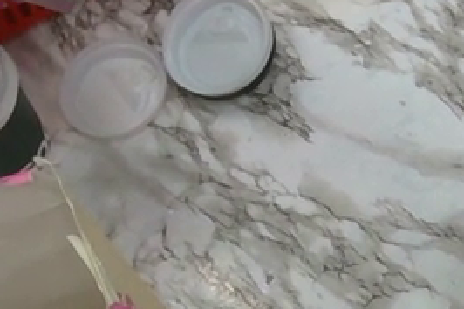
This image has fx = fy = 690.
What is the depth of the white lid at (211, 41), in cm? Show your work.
Real size: about 9.0 cm
Edges: (164, 41), (272, 41)
Size in pixels = 272 - 164 = 108 px
Depth = focal length * real size / size in pixels = 690 * 9.0 / 108 = 57.5 cm
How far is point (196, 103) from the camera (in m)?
0.571
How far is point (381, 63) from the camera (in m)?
0.568
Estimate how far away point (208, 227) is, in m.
0.536
